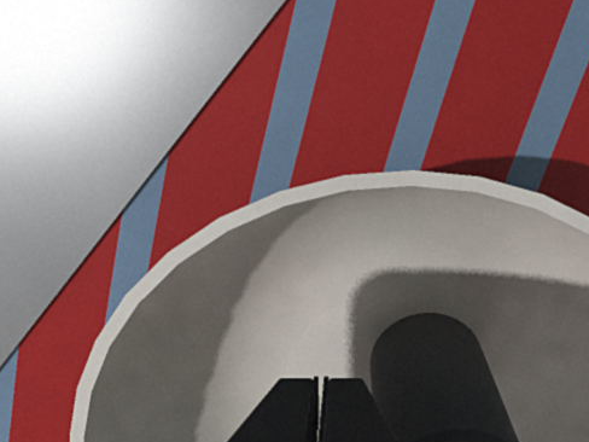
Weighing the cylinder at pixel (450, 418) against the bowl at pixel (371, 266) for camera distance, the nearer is the cylinder.
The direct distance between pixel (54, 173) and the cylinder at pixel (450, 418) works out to 4.4 inches.
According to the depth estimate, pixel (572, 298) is 5.6 inches from the camera.
